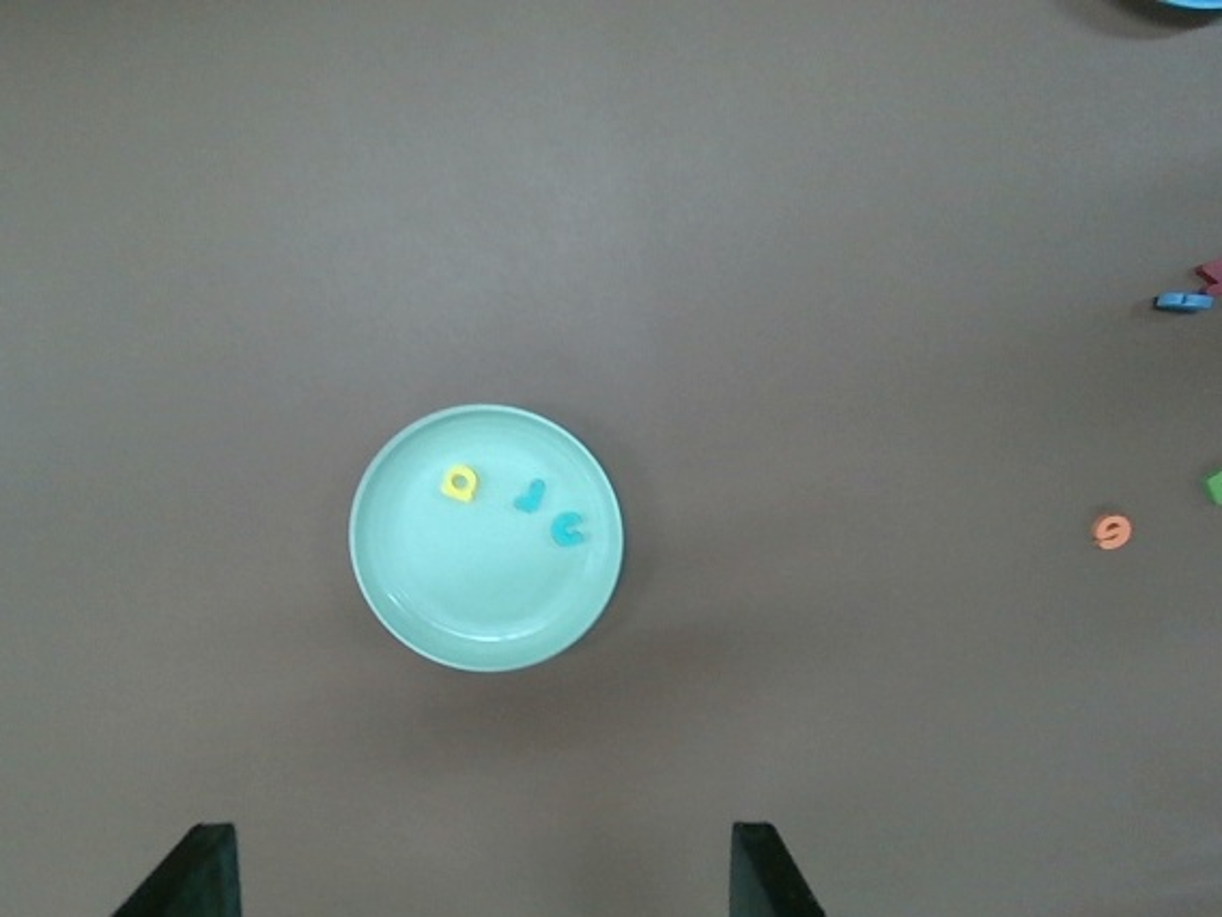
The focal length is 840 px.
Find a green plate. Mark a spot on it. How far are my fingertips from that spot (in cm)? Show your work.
Where the fingertips would meet: at (487, 841), depth ≈ 16.4 cm
Green plate: at (487, 575), depth ≈ 63.3 cm
Forward = object depth - fingertip depth = 63.3 - 16.4 = 46.9 cm
Right of the fingertips ≈ -3.0 cm
Down from the fingertips ≈ -2.5 cm
Total distance = √(forward² + right² + down²) = √(46.9² + (-3.0)² + (-2.5)²) = 47.1 cm
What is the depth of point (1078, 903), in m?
0.690
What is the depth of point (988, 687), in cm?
65.5
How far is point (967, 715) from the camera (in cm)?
65.9
